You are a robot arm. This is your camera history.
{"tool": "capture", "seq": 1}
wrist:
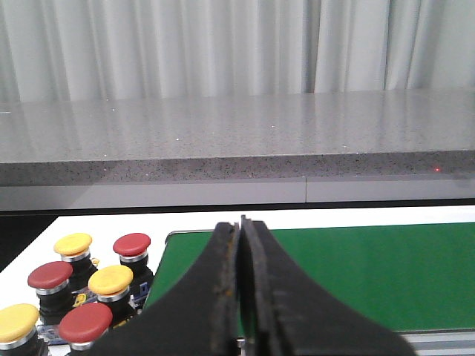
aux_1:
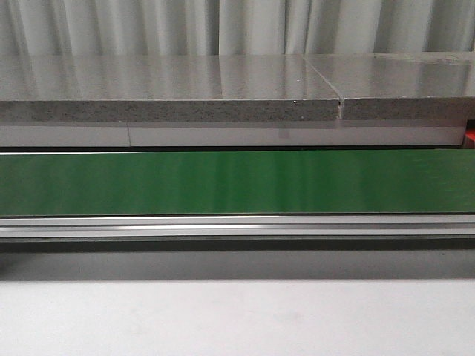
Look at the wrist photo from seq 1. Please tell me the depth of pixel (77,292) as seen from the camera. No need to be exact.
15 inches
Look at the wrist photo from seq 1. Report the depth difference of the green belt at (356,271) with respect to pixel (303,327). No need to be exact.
11 inches
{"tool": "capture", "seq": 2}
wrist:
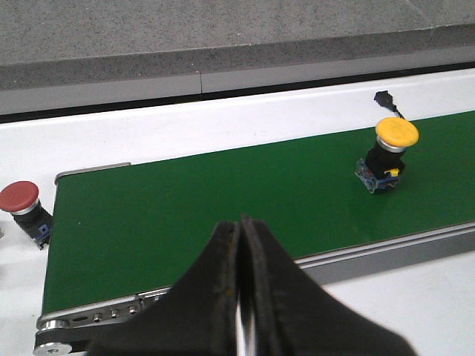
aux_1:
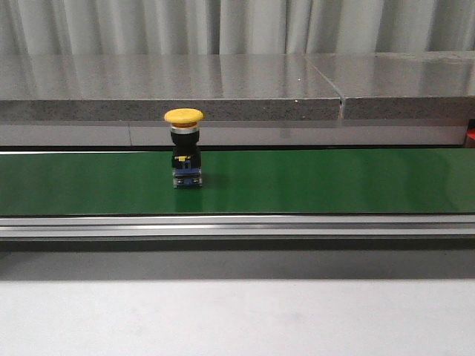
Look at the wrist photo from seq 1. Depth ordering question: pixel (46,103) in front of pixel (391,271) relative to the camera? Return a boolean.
False
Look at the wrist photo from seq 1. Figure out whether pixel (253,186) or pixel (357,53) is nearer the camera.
Pixel (253,186)
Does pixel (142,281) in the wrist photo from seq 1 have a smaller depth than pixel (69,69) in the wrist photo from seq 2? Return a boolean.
True
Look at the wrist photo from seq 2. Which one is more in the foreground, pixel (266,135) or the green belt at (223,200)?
The green belt at (223,200)
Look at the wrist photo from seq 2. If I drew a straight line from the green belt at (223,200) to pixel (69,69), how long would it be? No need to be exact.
12 inches
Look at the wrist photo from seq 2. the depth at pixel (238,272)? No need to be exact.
4 inches
